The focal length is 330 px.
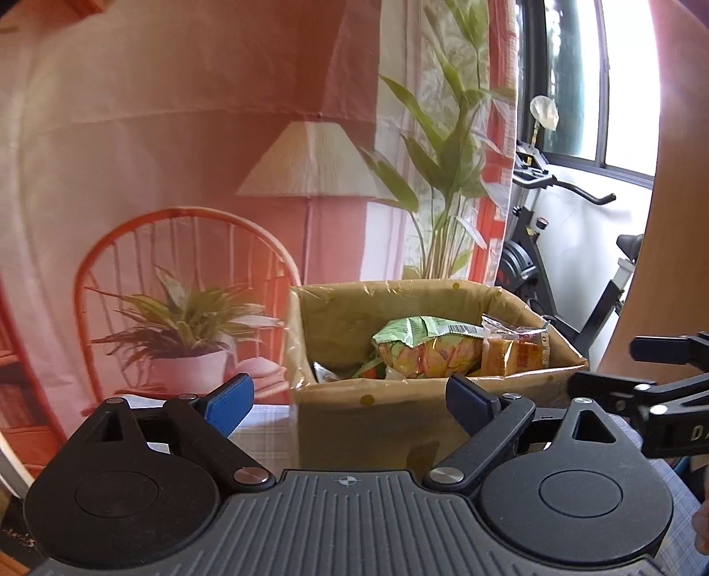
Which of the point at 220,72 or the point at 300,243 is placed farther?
the point at 300,243

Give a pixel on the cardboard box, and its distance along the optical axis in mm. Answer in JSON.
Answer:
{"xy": [376, 426], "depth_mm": 244}

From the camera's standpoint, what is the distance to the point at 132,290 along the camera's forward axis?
430mm

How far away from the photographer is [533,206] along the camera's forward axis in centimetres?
121.7

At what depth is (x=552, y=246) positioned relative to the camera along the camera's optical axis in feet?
4.479

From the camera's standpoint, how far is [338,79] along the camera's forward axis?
0.433 m

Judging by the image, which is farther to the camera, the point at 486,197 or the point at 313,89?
the point at 486,197

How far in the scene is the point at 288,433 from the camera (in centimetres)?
45.7

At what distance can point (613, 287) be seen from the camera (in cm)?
81.1

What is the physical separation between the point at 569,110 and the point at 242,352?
1915mm

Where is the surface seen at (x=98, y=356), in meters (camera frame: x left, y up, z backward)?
(0.423, -0.097, -0.439)

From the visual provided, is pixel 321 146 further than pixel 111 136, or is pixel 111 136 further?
pixel 321 146

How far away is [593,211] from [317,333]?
1.354m

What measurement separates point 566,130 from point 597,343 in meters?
1.179

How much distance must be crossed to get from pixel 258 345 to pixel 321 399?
373 mm

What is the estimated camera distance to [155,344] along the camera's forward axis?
1.577 ft

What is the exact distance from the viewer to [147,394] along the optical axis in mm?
507

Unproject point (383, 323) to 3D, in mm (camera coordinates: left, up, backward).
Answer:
(-47, -31, -435)
